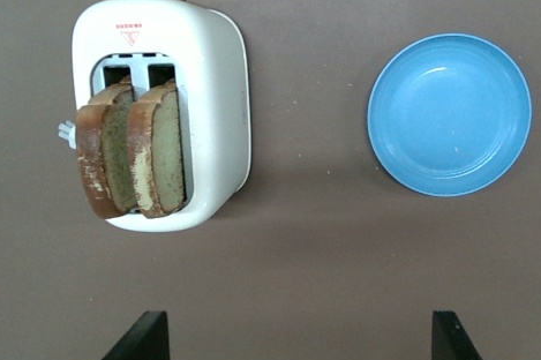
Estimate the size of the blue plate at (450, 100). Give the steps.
Real size ≈ 19.7 cm
Opposite edges: (368, 114), (531, 114)
Size in pixels = 531 - 368 = 163 px
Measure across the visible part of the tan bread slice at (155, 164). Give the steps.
Real size ≈ 10.4 cm
Opposite edges: (150, 91), (160, 216)
Size in pixels = √((160 - 150)² + (216 - 91)²) = 125 px
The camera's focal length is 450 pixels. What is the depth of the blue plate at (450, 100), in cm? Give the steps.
Distance from the camera = focal length · real size / size in pixels = 450 · 19.7 / 163 = 54.4 cm
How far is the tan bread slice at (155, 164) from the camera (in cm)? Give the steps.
Distance from the camera = focal length · real size / size in pixels = 450 · 10.4 / 125 = 37.4 cm
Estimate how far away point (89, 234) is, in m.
0.607
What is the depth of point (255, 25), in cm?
55.0
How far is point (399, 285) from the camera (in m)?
0.610
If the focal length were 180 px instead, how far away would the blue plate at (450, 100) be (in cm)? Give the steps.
Distance from the camera = focal length · real size / size in pixels = 180 · 19.7 / 163 = 21.8 cm
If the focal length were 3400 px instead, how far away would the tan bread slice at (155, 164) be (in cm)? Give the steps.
Distance from the camera = focal length · real size / size in pixels = 3400 · 10.4 / 125 = 282.9 cm
